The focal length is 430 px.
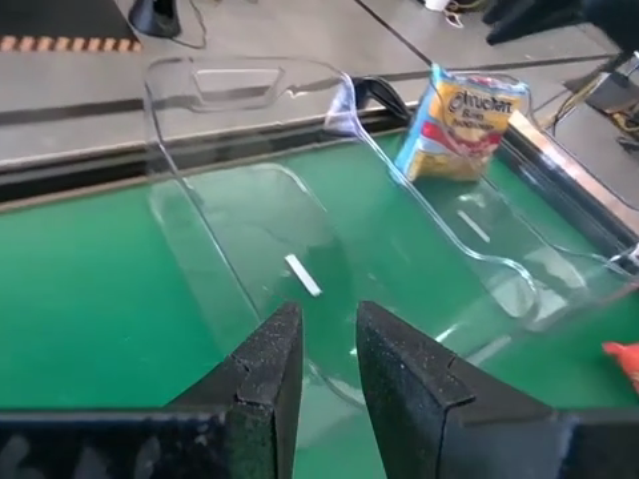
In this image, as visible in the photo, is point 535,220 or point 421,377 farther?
point 535,220

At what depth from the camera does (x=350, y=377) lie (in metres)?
0.30

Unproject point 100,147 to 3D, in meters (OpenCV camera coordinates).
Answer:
(-0.175, -0.074, 0.332)

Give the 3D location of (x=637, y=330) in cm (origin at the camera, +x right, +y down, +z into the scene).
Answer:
(32.3, 9.3, 45.7)

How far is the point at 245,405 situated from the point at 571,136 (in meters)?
3.58

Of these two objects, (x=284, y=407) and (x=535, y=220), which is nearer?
(x=284, y=407)

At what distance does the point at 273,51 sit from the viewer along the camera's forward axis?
7.620 feet

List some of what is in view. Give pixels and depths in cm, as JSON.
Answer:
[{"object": "pale packet", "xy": [461, 123], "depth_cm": 43.4}]

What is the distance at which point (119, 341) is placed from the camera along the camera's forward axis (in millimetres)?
256

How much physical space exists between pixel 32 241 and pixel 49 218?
22 millimetres

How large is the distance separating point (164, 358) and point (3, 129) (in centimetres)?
150.1

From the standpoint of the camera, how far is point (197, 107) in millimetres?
316

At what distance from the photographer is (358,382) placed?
0.30 metres

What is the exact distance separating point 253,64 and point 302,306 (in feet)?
0.61

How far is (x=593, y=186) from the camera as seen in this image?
0.59 m

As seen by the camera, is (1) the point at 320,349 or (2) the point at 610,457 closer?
(2) the point at 610,457

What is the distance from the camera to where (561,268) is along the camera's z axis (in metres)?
0.48

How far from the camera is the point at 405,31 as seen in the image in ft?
10.53
